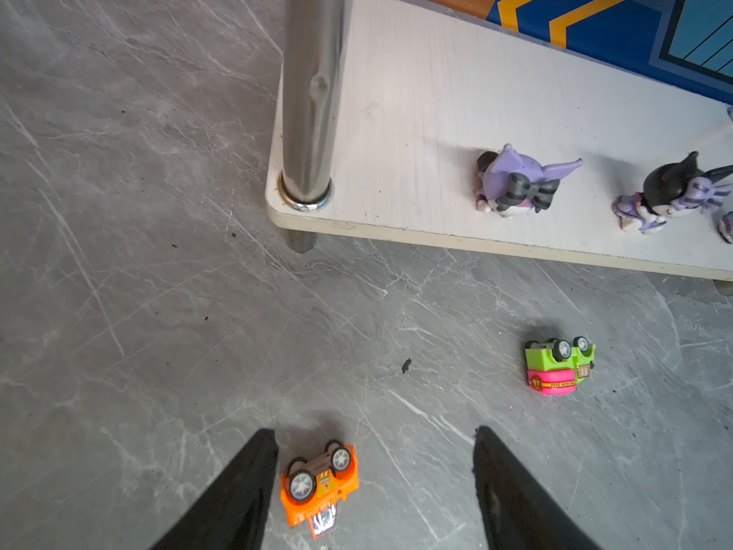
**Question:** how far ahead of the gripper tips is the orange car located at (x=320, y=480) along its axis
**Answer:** 0.038 m

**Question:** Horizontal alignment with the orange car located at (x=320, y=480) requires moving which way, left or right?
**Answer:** Left

